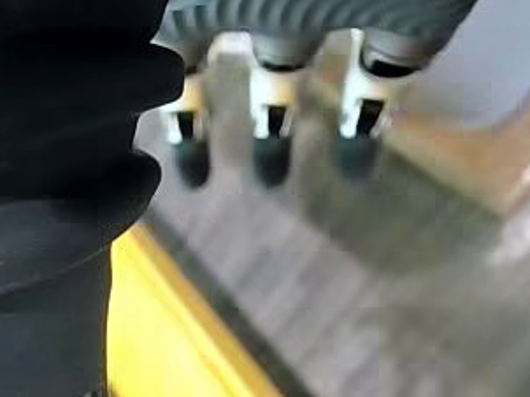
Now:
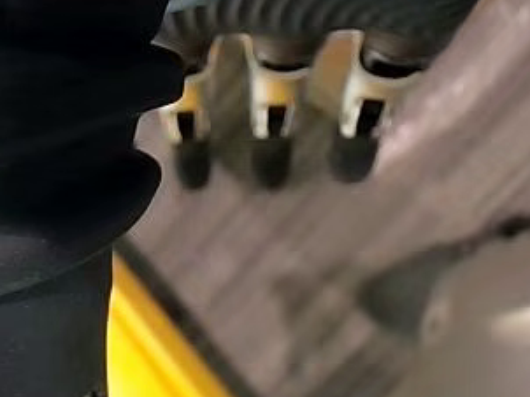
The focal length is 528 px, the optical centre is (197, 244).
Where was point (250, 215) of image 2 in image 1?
[380, 301]
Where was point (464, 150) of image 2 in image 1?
out of view
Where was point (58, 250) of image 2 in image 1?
on the gripper
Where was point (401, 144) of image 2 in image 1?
out of view
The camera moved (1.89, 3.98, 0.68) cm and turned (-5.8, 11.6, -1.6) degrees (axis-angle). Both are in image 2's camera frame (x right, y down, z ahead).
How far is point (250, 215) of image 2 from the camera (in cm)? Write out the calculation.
In image 1: (380, 301)
Lens distortion: small
Without the rotation = (380, 301) rotated by (5.8, -11.6, 1.6) degrees = (265, 249)
Shift in y = 249 - 215 = 34 px
Pixels from centre = 249 - 244 = 5 px
Depth = (focal length * move down - pixels from centre * move ahead) / shift = (528 * 3.98 - 5 * 0.68) / 34 = (2101.44 - 3.4) / 34 = 2098.04 / 34 = 61.7 cm
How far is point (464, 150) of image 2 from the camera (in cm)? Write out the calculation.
In image 1: out of view, so can't triangulate
Depth by eye ≈ 53.7 cm
